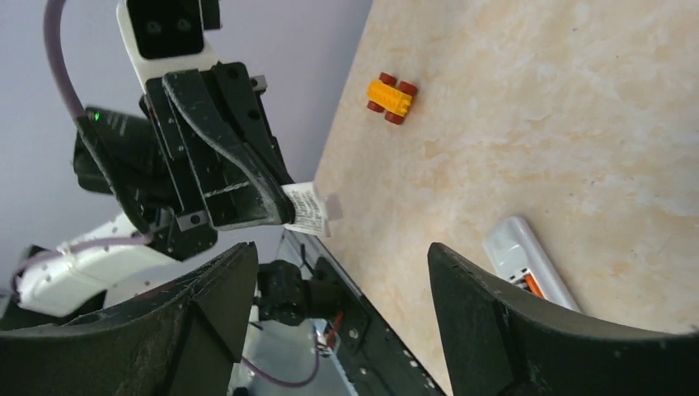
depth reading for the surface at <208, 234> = 343mm
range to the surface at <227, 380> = 112mm
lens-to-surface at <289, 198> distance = 169mm
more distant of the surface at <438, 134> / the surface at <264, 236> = The surface at <264, 236>
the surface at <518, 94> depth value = 383mm
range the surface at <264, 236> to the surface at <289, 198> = 716mm
